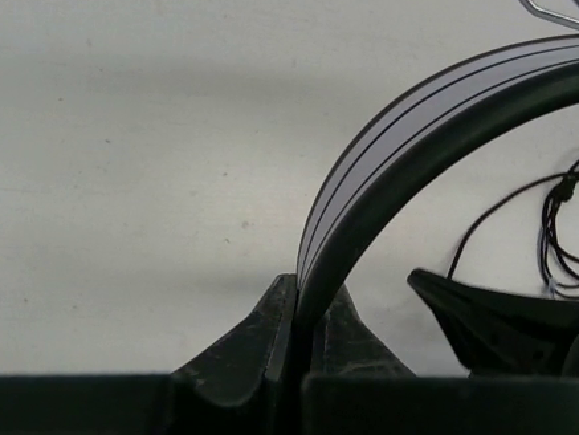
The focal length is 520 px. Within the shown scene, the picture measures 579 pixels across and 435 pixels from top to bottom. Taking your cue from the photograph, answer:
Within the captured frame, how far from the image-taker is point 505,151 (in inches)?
19.37

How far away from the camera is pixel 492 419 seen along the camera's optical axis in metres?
0.032

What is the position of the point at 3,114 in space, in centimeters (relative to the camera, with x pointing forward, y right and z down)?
(41.5, -21.8, -7.8)

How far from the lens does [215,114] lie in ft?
1.460

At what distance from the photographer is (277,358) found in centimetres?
8.9

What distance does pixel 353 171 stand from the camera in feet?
0.403

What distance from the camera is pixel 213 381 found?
0.250 ft

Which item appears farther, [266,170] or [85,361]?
[266,170]

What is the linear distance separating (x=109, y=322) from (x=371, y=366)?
36.5 centimetres

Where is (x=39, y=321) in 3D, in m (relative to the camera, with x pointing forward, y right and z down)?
(0.401, -0.186, 0.078)

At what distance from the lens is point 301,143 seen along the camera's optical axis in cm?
45.5

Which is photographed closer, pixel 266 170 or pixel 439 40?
pixel 266 170

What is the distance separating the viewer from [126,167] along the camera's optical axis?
427 millimetres

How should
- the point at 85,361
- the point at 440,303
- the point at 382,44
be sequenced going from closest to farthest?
the point at 440,303 → the point at 85,361 → the point at 382,44

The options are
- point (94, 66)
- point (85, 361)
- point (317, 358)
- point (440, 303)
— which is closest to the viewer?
point (317, 358)

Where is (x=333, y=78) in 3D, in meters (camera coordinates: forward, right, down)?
(0.468, 0.040, -0.124)

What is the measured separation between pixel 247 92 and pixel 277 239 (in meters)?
0.129

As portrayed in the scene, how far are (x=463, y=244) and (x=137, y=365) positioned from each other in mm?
298

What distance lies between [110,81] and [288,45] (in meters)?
0.152

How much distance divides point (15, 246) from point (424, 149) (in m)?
0.386

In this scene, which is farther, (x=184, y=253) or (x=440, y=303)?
(x=184, y=253)

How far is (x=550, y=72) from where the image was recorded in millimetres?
93

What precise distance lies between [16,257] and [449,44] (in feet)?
1.378
